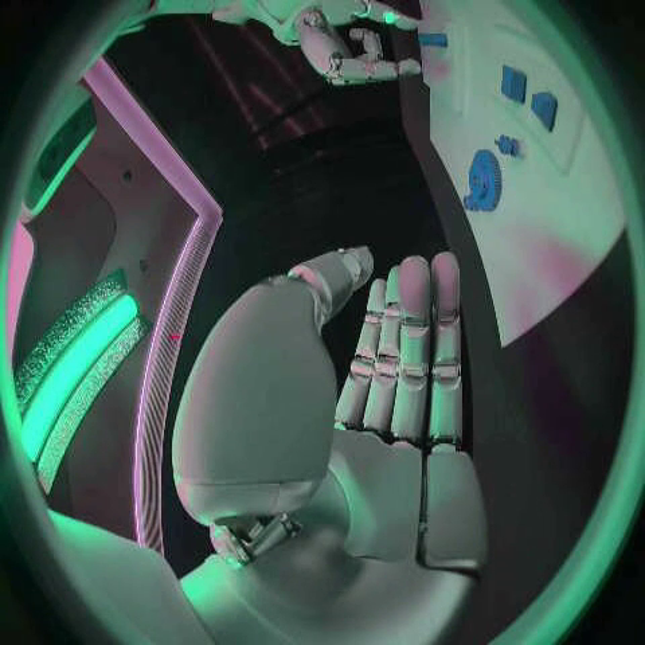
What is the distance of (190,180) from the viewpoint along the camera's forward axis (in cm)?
131.1

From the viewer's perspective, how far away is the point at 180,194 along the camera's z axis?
125.0 centimetres
